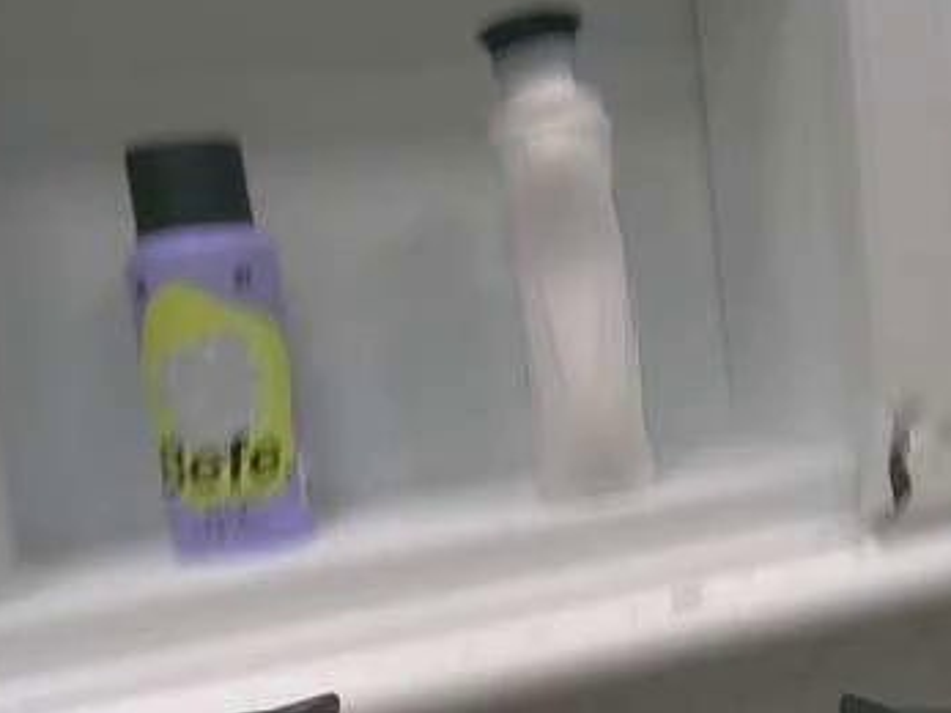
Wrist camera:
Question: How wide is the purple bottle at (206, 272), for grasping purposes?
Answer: around 41 mm

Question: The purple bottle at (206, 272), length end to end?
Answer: around 117 mm

